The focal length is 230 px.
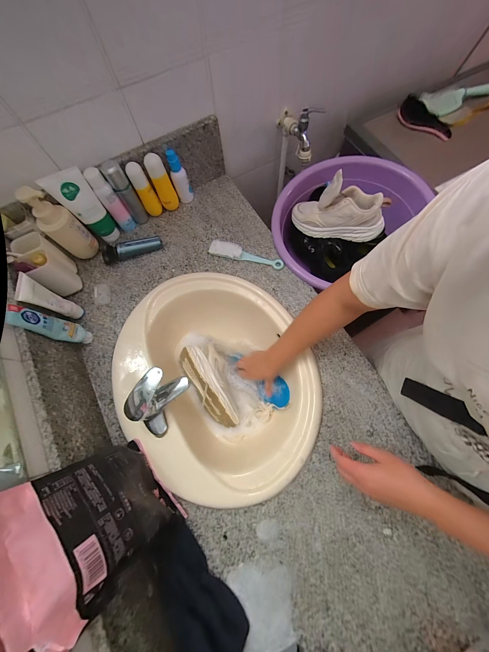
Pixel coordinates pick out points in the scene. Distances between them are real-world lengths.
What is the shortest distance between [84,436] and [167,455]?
0.16 meters

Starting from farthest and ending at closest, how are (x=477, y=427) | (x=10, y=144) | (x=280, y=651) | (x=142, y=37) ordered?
(x=142, y=37) > (x=10, y=144) > (x=280, y=651) > (x=477, y=427)

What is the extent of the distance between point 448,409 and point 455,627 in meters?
0.41

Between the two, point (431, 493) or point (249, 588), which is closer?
point (431, 493)

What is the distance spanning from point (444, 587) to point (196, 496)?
48.5 cm

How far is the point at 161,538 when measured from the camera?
1.501 ft

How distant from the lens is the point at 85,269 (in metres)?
0.65

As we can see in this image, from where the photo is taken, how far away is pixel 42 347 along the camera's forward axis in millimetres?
463

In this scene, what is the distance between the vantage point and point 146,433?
49.4cm

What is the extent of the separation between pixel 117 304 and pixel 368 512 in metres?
0.74

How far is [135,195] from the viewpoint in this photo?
620 mm

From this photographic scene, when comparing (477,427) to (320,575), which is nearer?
(477,427)

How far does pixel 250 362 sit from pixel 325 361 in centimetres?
19.6

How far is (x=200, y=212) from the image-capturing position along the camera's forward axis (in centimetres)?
69.5

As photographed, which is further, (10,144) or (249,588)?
(10,144)

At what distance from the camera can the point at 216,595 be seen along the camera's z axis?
41.7 centimetres

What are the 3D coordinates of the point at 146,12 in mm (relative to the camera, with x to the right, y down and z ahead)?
(-279, -892, 658)

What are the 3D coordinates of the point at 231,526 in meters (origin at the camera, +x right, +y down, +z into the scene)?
(-0.026, 0.396, 0.456)

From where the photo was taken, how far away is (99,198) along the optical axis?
0.57 m

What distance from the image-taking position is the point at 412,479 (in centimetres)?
32.3

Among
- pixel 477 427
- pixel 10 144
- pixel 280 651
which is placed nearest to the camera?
pixel 477 427

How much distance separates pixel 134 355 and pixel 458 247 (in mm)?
597

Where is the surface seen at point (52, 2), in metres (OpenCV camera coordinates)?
(-0.315, -0.531, 0.380)
